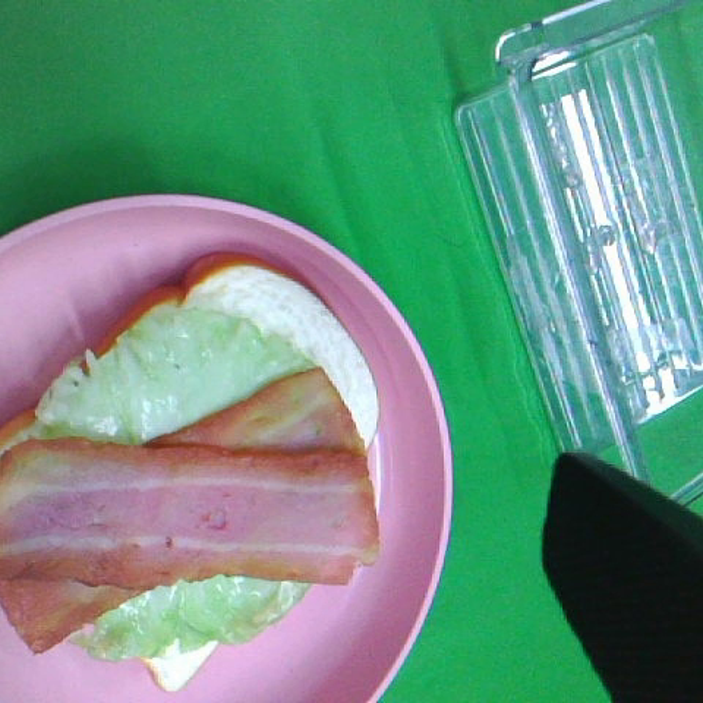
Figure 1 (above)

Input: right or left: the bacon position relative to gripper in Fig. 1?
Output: Left.
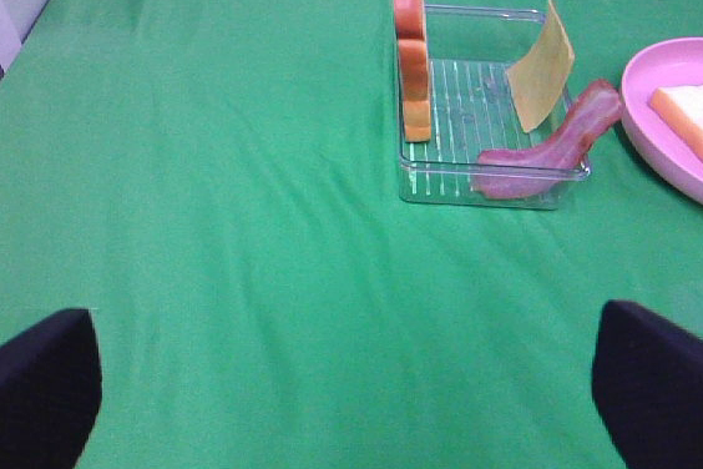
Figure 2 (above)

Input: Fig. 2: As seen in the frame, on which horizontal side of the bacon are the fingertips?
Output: Left.
